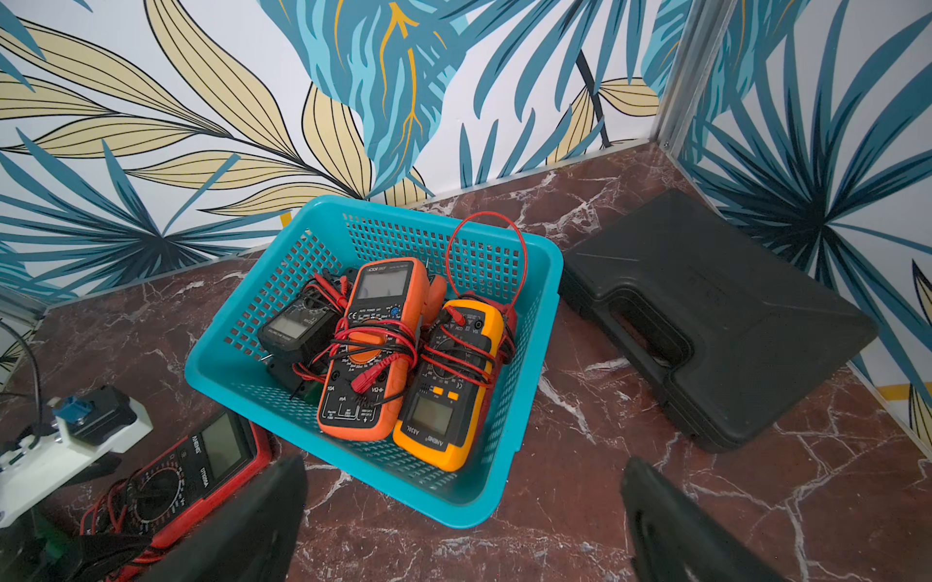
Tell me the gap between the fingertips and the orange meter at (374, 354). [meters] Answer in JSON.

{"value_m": 0.229}

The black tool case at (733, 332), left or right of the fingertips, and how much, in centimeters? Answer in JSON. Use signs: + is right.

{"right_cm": 26.2}

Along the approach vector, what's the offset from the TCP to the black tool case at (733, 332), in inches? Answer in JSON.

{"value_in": 7.9}

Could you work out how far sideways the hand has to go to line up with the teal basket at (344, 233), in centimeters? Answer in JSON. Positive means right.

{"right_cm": -16.9}

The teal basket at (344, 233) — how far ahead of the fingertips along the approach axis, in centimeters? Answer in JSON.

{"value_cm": 39.6}

